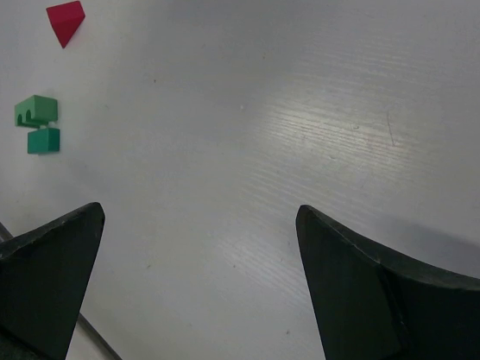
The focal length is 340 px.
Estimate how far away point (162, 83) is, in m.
0.32
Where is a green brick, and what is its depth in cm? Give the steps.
Position in the image: (43, 141)
Edge pixels: (44, 129), (44, 154)
Size in the image = 154 − 129 = 25 px
Real size ≈ 3.2 cm
Depth = focal length × real size / size in the image = 340 × 3.2 / 25 = 43.5 cm
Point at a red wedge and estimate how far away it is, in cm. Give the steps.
Position in the image: (66, 22)
Edge pixels: (52, 29), (84, 16)
Size in the image = √((84 − 52)² + (29 − 16)²) = 35 px
Real size ≈ 4.1 cm
Depth = focal length × real size / size in the image = 340 × 4.1 / 35 = 39.8 cm
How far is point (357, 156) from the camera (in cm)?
21.2
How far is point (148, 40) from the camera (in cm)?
33.7
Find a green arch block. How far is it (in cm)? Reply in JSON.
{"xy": [36, 110], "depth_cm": 42.1}
